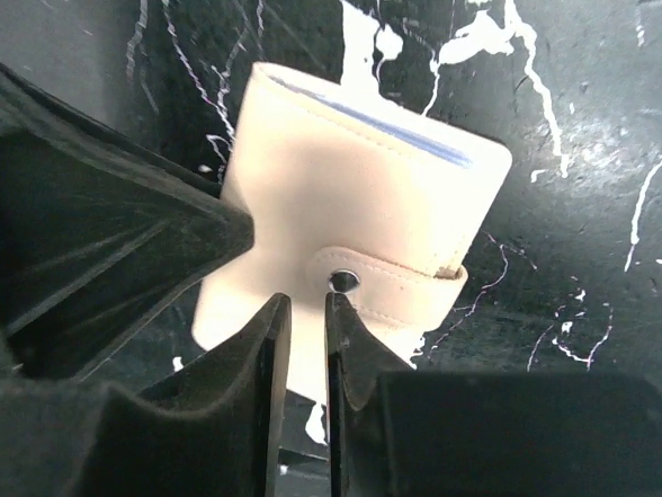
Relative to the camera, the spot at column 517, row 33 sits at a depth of 0.13 metres.
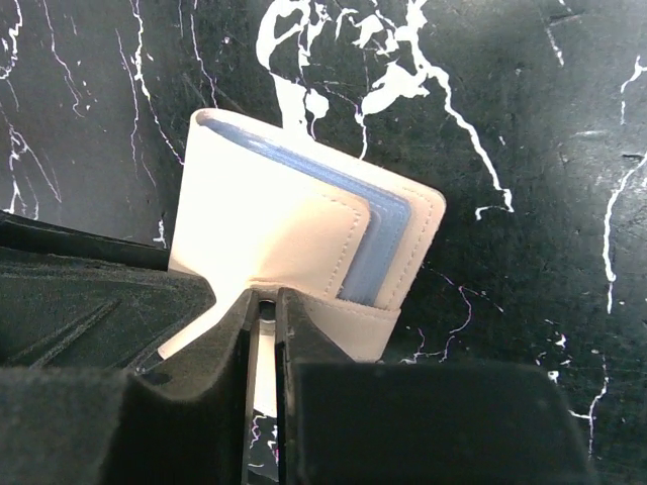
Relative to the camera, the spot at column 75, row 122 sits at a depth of 0.18 metres.
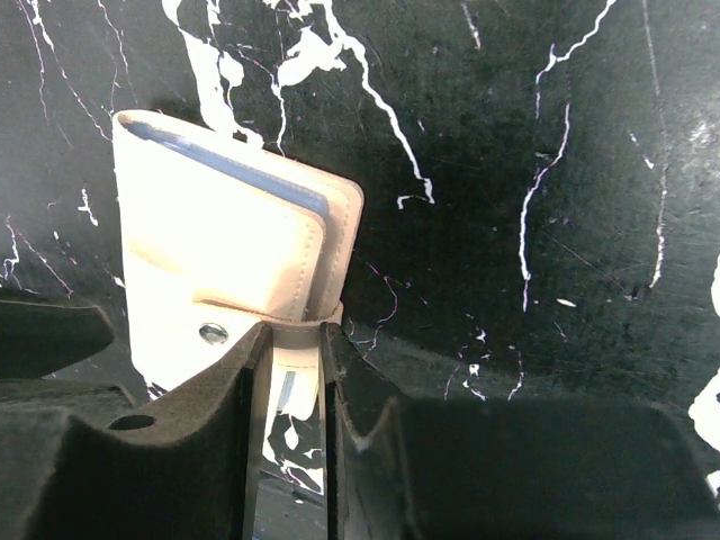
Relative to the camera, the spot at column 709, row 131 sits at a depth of 0.10 metres.
